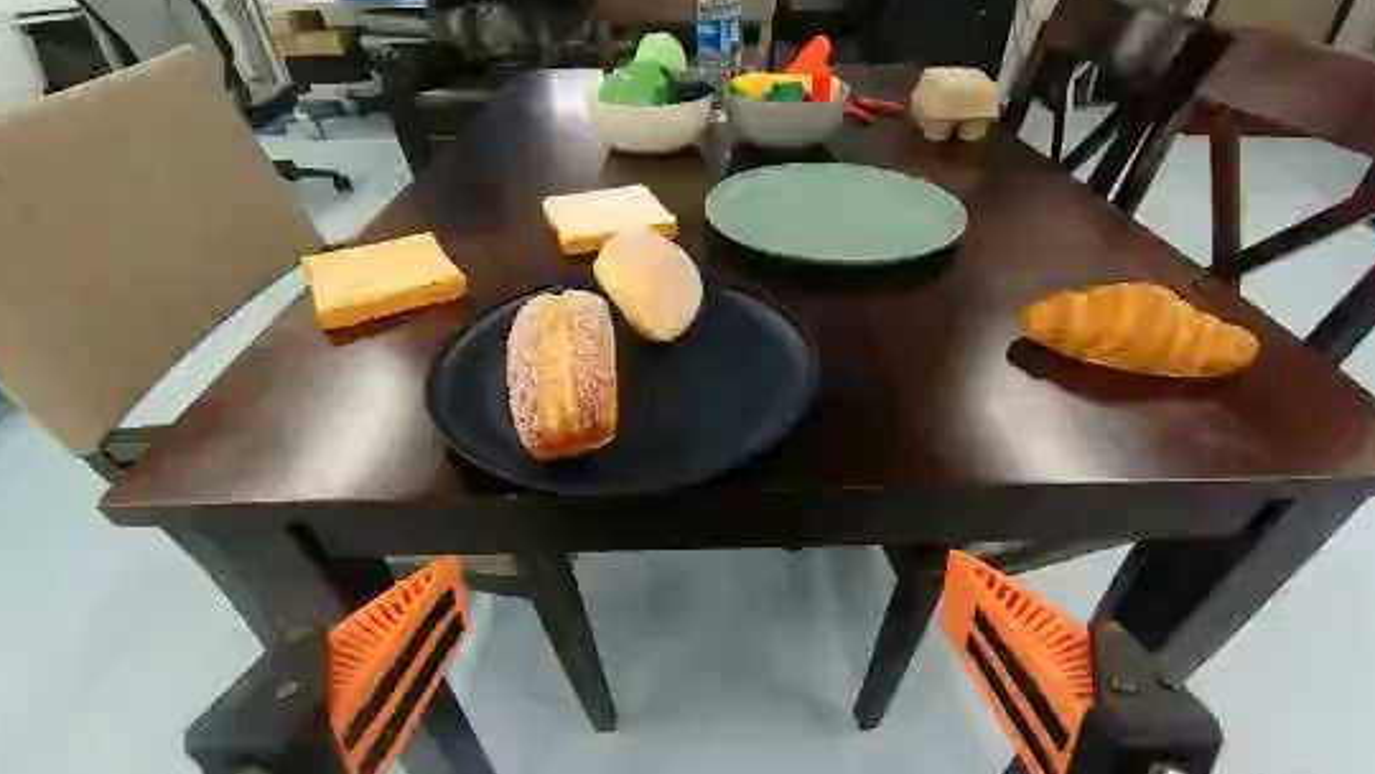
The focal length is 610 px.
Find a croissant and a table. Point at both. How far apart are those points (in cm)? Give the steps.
Croissant: pixel (1139, 332), depth ≈ 37.3 cm
Table: pixel (961, 423), depth ≈ 34.9 cm
Difference in the image plane ≈ 13.5 cm
Depth difference = 37.3 − 34.9 = 2.4 cm
Distance = √(difference in the image plane² + depth difference²) = √(13.5² + 2.4²) = 13.7 cm
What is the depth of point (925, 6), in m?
2.952
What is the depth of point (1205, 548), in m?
0.403
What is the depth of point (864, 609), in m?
1.048
